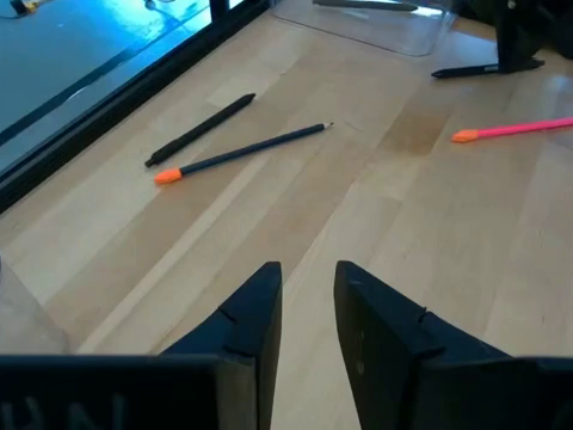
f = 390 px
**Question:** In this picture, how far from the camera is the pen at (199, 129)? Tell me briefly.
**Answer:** Close to 389mm.

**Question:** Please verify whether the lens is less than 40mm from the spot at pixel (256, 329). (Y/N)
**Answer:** N

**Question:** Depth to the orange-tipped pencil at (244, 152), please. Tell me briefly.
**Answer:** Depth: 374mm.

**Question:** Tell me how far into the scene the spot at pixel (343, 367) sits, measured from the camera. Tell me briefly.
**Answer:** Close to 261mm.

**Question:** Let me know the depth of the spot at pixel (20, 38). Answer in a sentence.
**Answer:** That's 2112mm.

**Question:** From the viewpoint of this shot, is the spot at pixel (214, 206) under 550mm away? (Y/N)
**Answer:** Y

